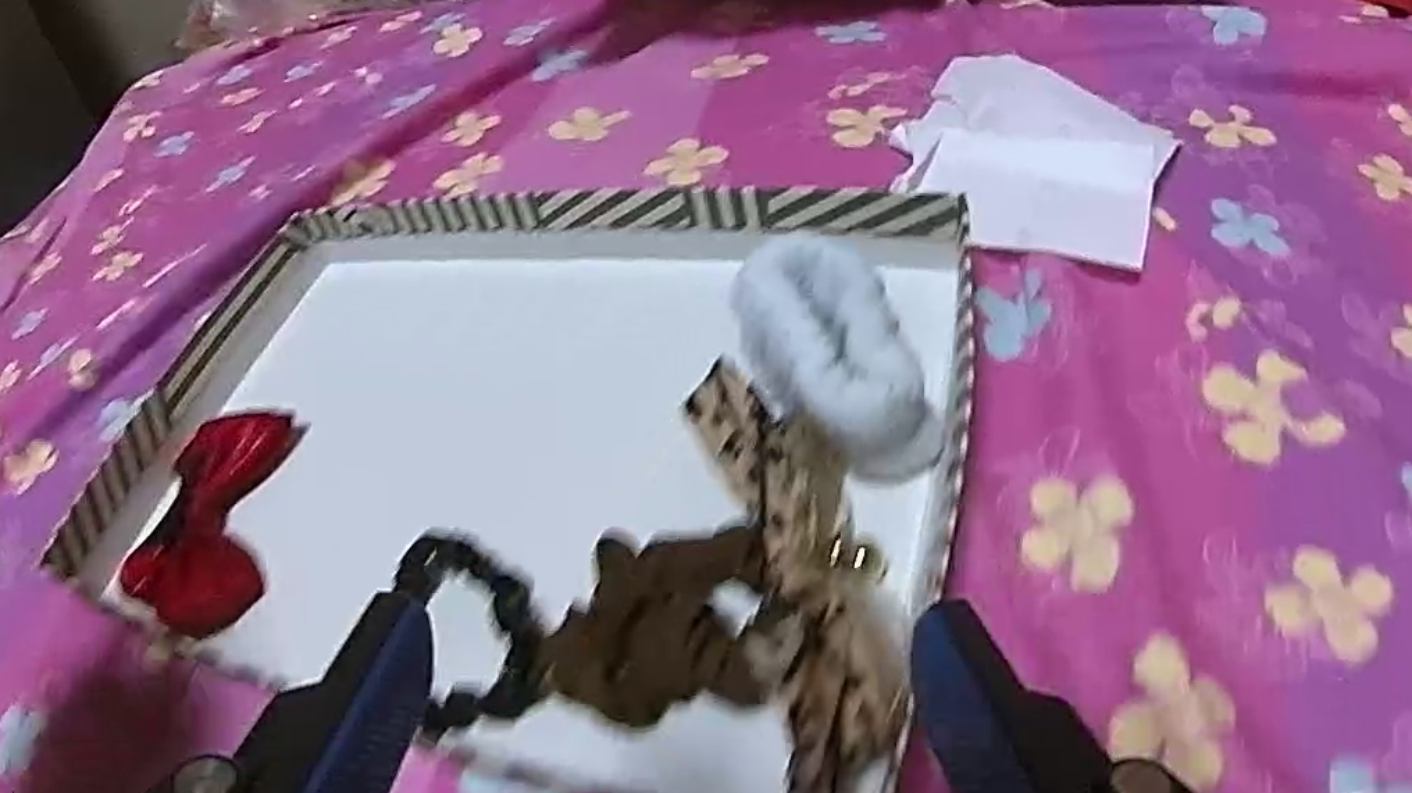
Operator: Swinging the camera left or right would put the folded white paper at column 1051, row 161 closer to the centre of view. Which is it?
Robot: Right
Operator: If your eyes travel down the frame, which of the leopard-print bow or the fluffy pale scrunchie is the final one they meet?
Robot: The leopard-print bow
